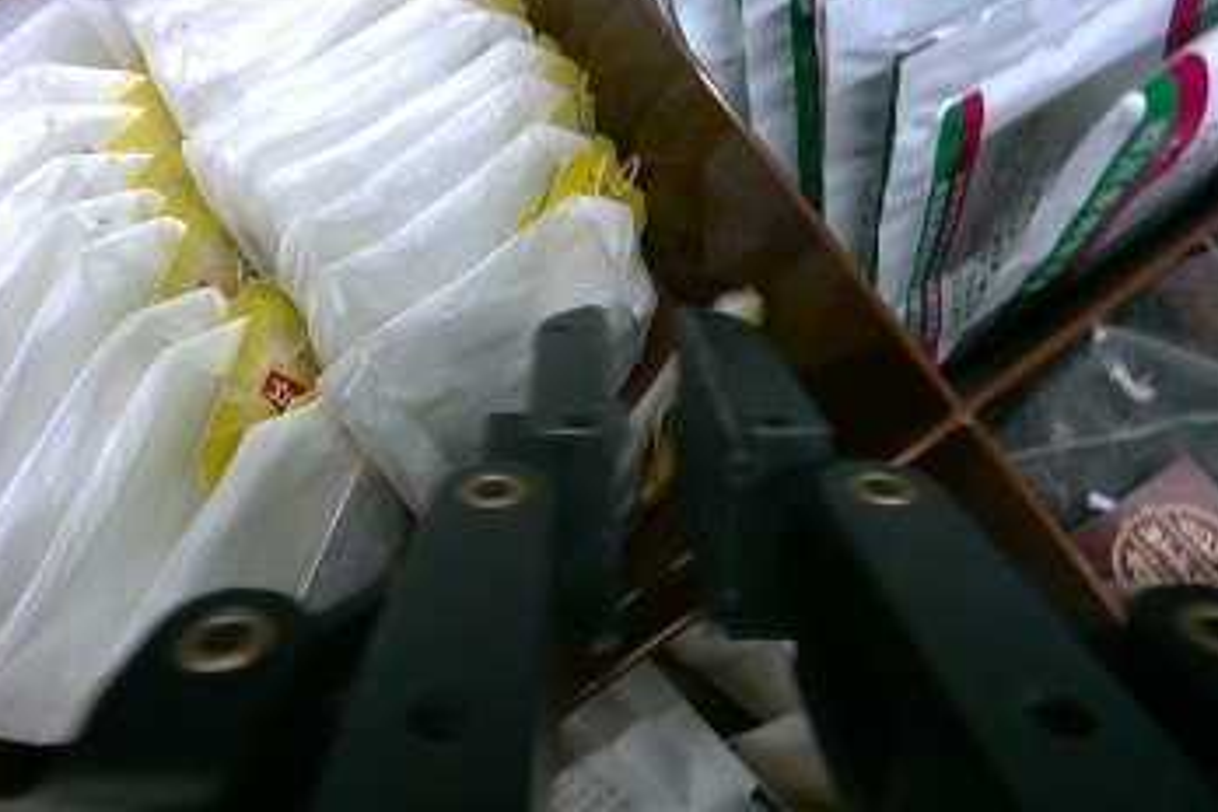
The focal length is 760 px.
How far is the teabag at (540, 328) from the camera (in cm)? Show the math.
Real span ≈ 5.4 cm
Opposite edges: (365, 448), (640, 261)
Span in the image = √((640 − 365)² + (448 − 261)²) = 333 px
Depth = focal length × real span ÷ span in the image = 760 × 5.4 ÷ 333 = 12.3 cm
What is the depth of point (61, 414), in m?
0.094
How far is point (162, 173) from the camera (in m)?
0.112
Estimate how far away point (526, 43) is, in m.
0.124
